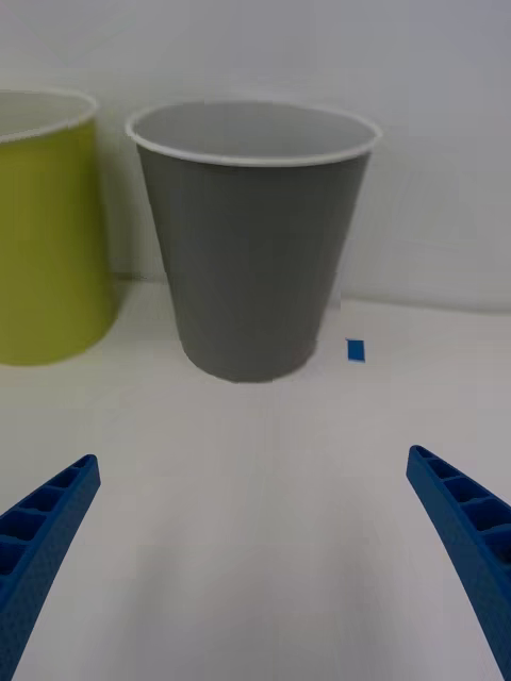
Operator: Find the real distance, not the image one, between the gray bin at (256, 255) and point (104, 448). [centimetres] Answer in a sentence.
Robot: I get 20.8 cm.
Operator: Tell me how far into the scene the gray bin at (256, 255) sits, measured from the camera. [centimetres] Tell me briefly.
Robot: 32.4 cm from the camera.
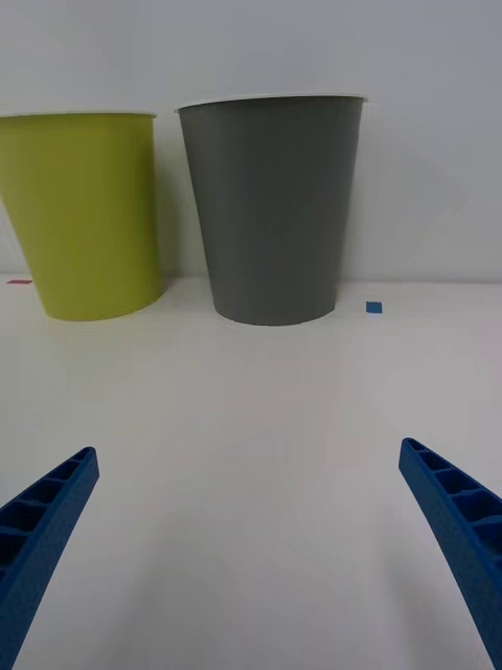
Operator: Find the real distance, not the image one, between the gray bin at (272, 209) and the light green bin at (89, 209). [centimetres] Answer in a sentence.
Robot: I get 20.5 cm.
Operator: Tell me how far into the scene the light green bin at (89, 209) sits, measured from the camera. [centimetres] Tell me briefly.
Robot: 45.0 cm from the camera.
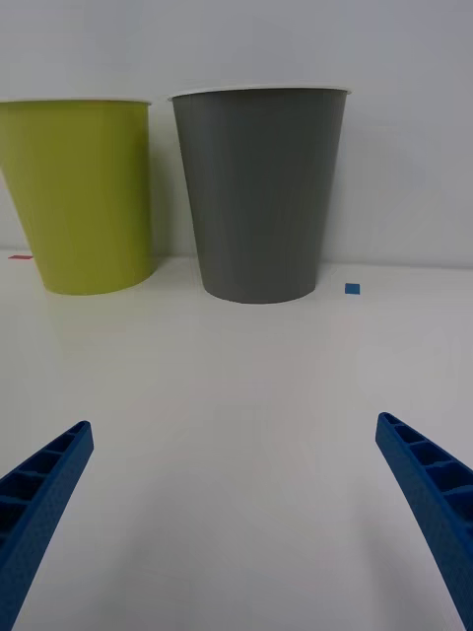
Operator: Find the real distance, not the image one, between the light green bin at (86, 192) and the gray bin at (260, 188). [centimetres] Answer in a sentence.
Robot: I get 20.8 cm.
Operator: Tell me how far into the scene the gray bin at (260, 188) sits, measured from the camera. [centimetres] Tell me briefly.
Robot: 40.0 cm from the camera.
